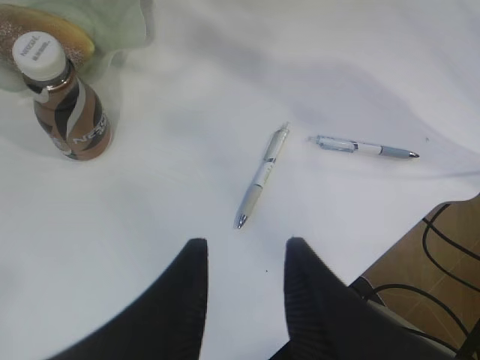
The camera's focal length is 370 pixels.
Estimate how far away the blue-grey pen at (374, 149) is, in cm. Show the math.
Real size ≈ 14.4 cm
Edge pixels: (310, 140), (418, 156)
Apparent size = √((418 − 310)² + (156 − 140)²) = 109 px
Distance from the camera = focal length × real size / apparent size = 370 × 14.4 / 109 = 48.9 cm
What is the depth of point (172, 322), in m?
0.07
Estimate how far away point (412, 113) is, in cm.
50.9
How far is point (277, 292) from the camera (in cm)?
40.3
